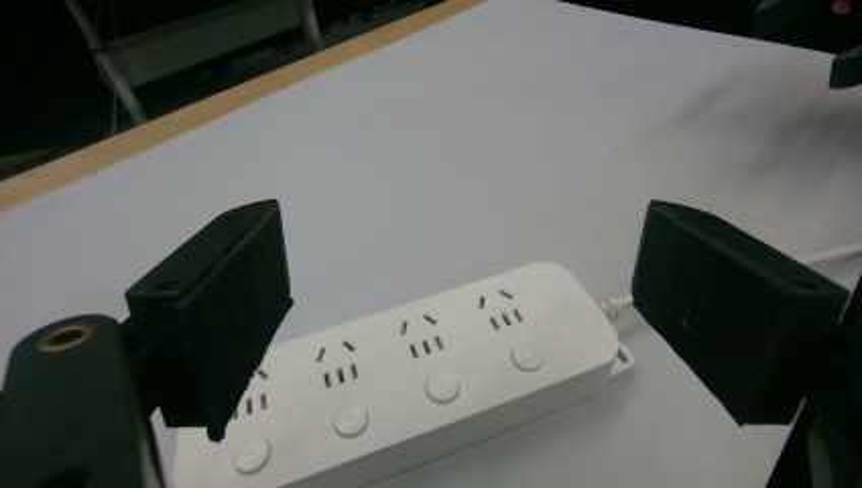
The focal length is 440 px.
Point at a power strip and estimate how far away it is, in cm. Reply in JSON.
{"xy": [387, 391], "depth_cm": 20.0}
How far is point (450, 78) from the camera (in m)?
0.484
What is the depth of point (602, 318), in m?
0.218
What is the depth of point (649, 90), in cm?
43.2
